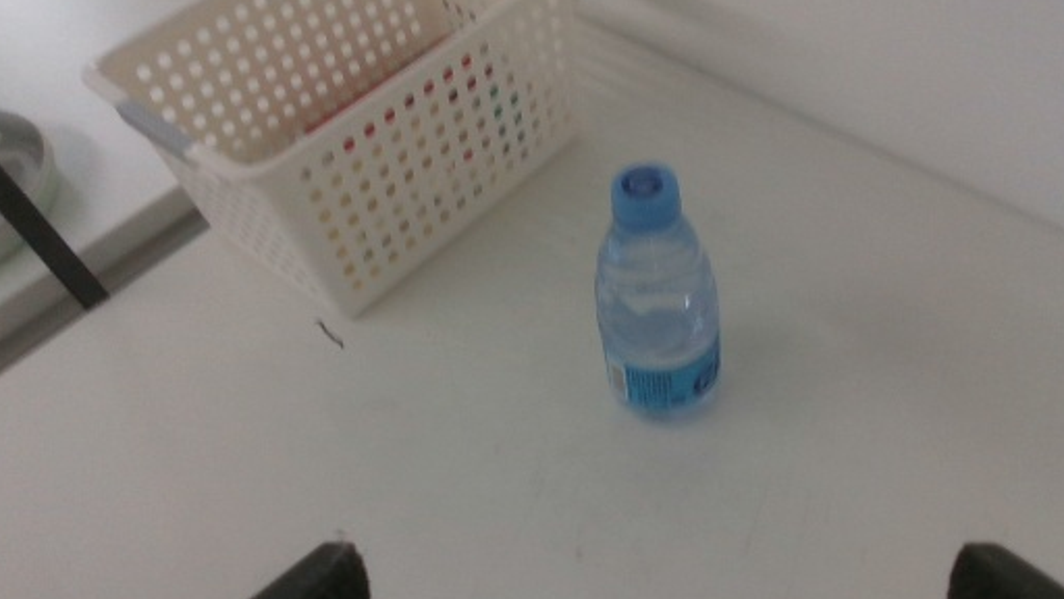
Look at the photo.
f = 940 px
Operator: How wide is the bottle located at (657, 310), for grasping purposes in millimeters? Number only.
Robot: 60
